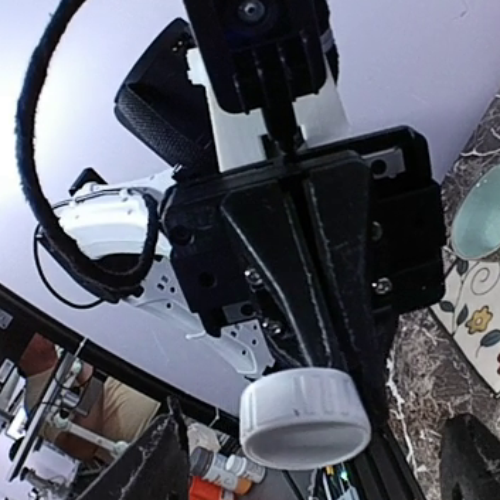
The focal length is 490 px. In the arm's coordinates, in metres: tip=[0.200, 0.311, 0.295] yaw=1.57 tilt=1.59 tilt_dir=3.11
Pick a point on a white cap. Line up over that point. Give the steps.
White cap: pixel (305, 419)
Spot straight below the gripper: (314, 439)
Gap right in the image ≈ 0.005 m
Gap up in the image ≈ 0.000 m
Image right, in the arm's axes = (cos(yaw), sin(yaw)) = (cos(1.57), sin(1.57)) = (0.001, 1.000)
Image up, in the arm's axes = (-sin(yaw), cos(yaw)) = (-1.000, 0.001)
Move = gap right × image right + gap up × image up = 0.005 × (0.001, 1.000) + 0.000 × (-1.000, 0.001) = (0.000, 0.005) m
New position = tip + move = (0.200, 0.311) + (0.000, 0.005) = (0.200, 0.316) m
Length of the move = √(0.000² + 0.005²) = 0.005 m
Lined up before the move (within 0.02 m)? 0.005 < 0.02, so yes
